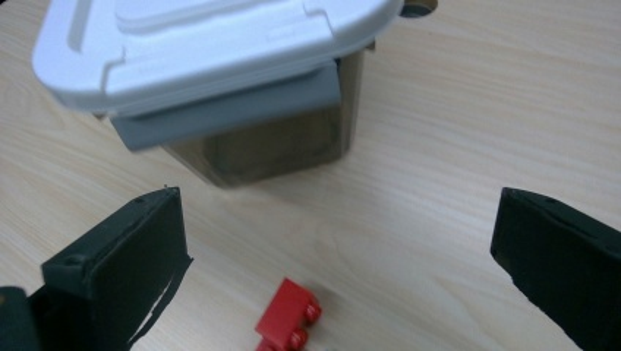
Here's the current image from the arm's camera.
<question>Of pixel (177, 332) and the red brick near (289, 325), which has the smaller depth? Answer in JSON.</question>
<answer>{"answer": "red brick near (289, 325)"}</answer>
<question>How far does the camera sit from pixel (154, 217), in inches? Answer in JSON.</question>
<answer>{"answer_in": 2.7}</answer>
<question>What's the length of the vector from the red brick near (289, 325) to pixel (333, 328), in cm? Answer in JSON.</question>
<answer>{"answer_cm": 3.8}</answer>
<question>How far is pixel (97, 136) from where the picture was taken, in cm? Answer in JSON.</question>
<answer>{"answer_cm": 29.9}</answer>
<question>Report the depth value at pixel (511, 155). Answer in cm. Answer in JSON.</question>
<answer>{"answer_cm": 22.9}</answer>
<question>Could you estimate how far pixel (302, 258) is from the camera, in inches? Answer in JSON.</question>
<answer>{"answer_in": 8.4}</answer>
